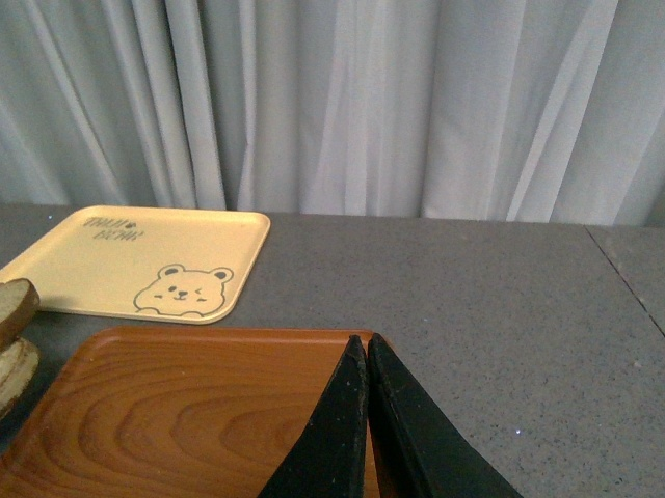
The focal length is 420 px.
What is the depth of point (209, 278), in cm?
50.9
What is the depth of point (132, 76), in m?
0.532
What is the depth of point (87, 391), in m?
0.370
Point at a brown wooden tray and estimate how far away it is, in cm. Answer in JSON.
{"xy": [156, 412], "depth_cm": 35.2}
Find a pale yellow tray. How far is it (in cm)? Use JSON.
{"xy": [143, 264], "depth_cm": 53.5}
